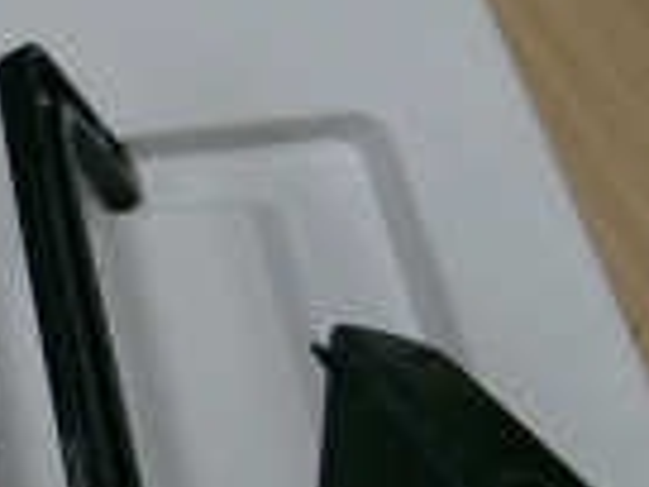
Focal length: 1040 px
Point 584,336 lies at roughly 8.2 inches from the camera.
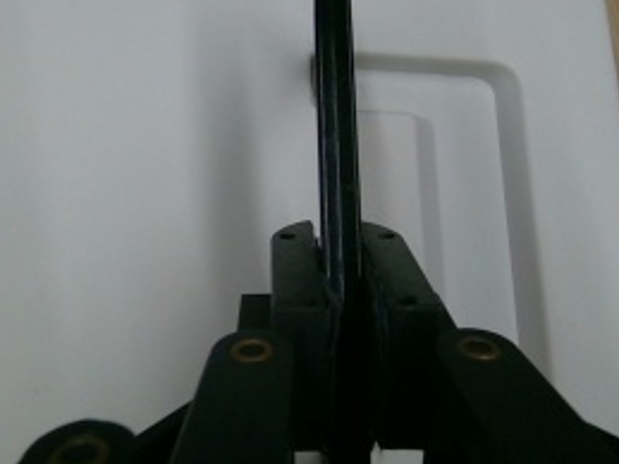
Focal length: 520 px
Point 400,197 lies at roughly 4.9 inches from the camera.
